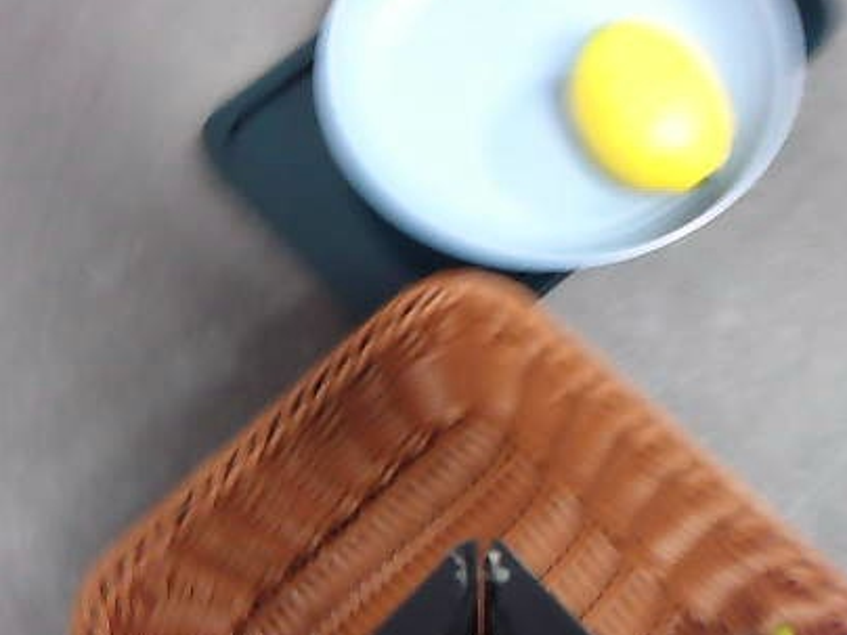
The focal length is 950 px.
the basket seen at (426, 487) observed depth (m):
0.38
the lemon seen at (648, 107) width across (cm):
6
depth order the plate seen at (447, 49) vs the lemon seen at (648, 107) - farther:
plate
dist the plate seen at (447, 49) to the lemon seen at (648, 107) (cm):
12
